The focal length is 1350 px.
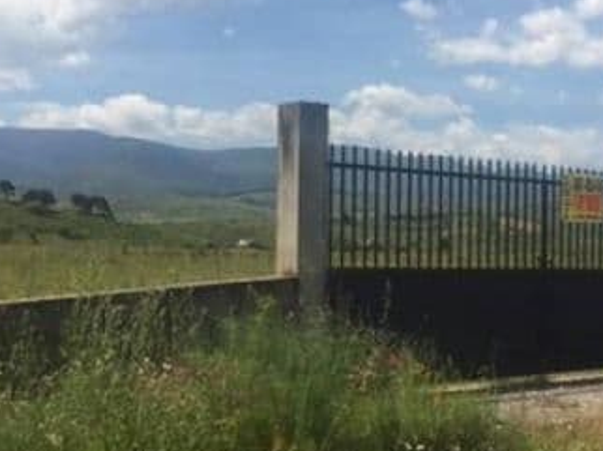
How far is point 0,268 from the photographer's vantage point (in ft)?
36.2

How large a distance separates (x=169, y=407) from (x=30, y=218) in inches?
394

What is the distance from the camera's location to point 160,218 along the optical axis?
2493 cm

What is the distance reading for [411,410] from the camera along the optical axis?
9094 millimetres

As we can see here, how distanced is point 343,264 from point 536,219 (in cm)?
314

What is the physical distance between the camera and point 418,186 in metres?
13.8

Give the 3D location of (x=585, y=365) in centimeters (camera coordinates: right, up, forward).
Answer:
(342, -170, 1611)

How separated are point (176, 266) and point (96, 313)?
3.15 m

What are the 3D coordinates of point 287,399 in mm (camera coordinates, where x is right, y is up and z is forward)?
(-85, -1083, 8409)

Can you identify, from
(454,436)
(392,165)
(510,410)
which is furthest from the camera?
(392,165)

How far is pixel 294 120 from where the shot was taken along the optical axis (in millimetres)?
12861

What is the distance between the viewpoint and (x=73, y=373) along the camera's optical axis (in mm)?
7597

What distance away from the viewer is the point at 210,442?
7.92 m

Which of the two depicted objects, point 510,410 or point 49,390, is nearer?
point 49,390

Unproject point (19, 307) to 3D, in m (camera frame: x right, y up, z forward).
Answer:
(-1.98, -0.58, 9.60)

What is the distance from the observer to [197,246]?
14383 mm

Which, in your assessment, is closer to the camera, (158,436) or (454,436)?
(158,436)

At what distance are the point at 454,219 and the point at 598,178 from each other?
8.61 feet

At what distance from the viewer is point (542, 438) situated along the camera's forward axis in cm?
988

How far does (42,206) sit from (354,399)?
1070cm

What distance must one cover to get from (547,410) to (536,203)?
3.26 m

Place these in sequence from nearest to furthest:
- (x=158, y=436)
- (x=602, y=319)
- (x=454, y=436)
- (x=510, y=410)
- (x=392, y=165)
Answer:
(x=158, y=436) < (x=454, y=436) < (x=510, y=410) < (x=392, y=165) < (x=602, y=319)

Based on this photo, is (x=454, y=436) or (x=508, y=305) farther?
(x=508, y=305)
